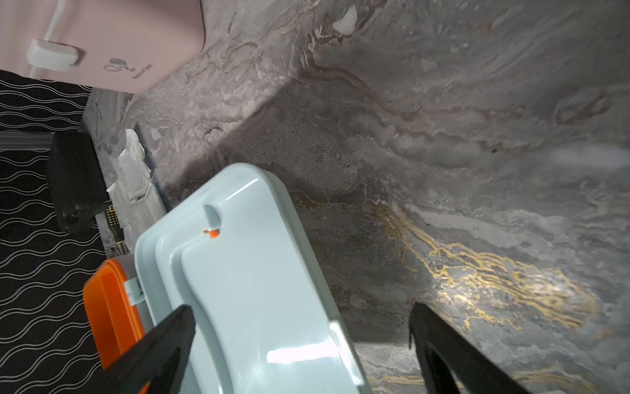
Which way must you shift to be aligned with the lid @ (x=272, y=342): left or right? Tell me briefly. Compared with the jaws, the lid @ (x=272, y=342) is off to the left.
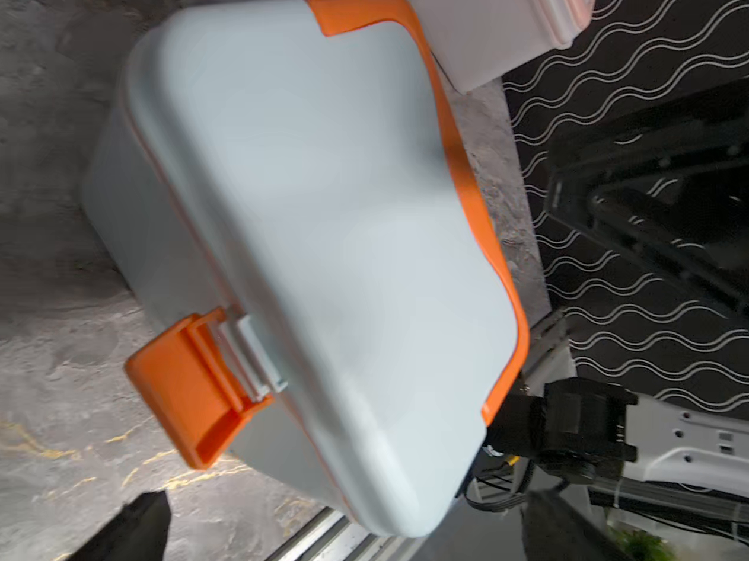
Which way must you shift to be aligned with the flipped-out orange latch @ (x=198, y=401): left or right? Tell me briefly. Compared with the jaws, the flipped-out orange latch @ (x=198, y=401) is off to the left.
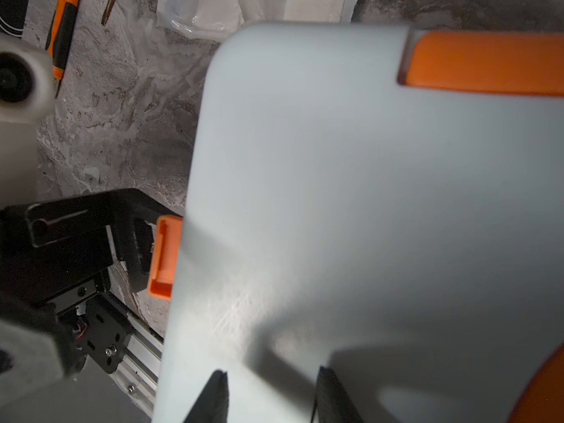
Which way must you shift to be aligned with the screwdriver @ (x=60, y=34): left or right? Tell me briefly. Compared with the jaws, the screwdriver @ (x=60, y=34) is off to the left.
